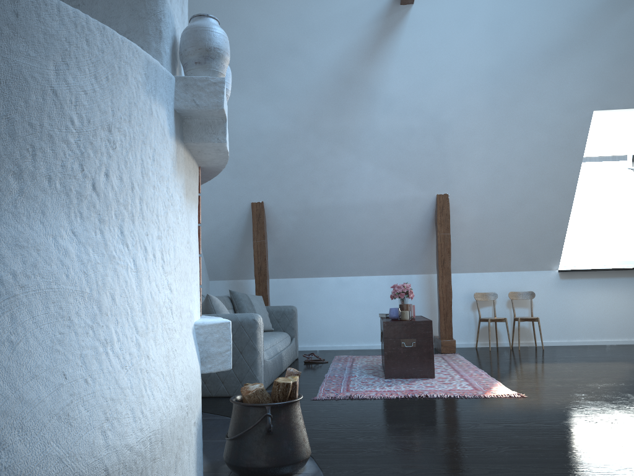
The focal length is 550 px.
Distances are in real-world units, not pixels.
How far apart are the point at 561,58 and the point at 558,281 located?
2.87 metres

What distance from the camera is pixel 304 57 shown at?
5.64m

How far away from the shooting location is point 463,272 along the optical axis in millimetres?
7135

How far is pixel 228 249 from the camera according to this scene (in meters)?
7.11

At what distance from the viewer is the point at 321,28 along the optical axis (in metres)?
5.46

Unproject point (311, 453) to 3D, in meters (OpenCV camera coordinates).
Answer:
(-0.03, 0.95, 2.41)

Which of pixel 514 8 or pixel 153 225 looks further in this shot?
pixel 514 8

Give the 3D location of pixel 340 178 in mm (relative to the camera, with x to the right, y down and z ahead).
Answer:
(279, -692, 6430)

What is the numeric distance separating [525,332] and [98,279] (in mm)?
6502

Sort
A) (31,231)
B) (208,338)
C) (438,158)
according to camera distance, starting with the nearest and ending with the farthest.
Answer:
1. (31,231)
2. (208,338)
3. (438,158)

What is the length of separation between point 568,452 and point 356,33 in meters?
4.29

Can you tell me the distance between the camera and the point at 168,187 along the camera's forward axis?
198cm

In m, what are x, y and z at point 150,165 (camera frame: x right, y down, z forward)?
(-0.56, -0.24, 1.86)

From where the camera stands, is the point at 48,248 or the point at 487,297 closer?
the point at 48,248

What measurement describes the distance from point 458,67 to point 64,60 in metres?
4.79

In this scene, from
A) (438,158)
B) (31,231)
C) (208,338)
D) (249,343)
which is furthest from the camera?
(438,158)

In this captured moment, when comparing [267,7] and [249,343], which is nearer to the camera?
[249,343]

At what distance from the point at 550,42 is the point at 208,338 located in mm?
4814

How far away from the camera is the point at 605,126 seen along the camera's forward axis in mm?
6411

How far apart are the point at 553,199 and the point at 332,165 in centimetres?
262

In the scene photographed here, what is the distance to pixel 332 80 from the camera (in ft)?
18.9

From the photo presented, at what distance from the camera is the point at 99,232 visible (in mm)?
1566

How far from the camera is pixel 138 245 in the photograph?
172 cm
